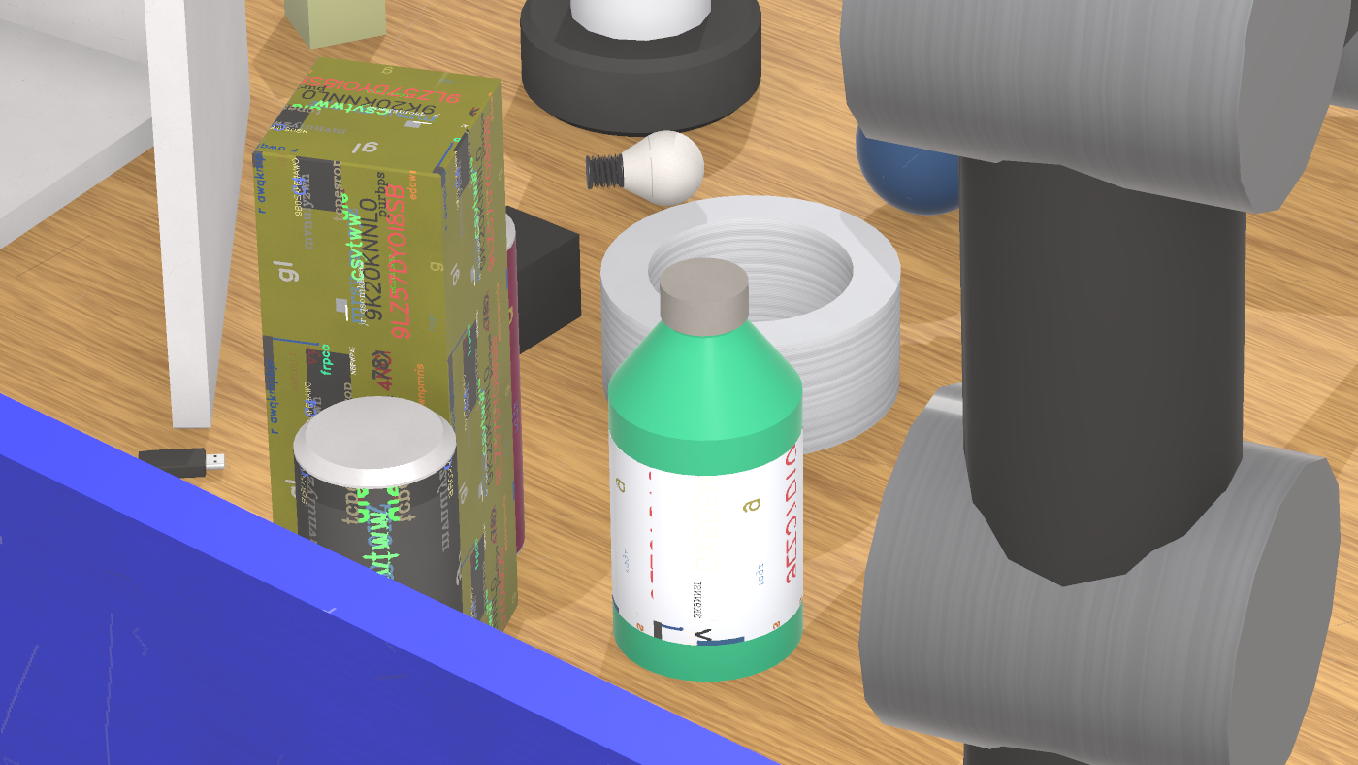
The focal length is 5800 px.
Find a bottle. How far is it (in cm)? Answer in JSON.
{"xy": [706, 486], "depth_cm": 195.8}
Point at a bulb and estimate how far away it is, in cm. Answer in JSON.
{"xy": [652, 169], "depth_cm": 226.4}
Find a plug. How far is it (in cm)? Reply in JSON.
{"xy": [183, 461], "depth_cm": 211.4}
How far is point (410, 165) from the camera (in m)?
1.88
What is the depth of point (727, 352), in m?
1.95
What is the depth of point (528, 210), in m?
2.28
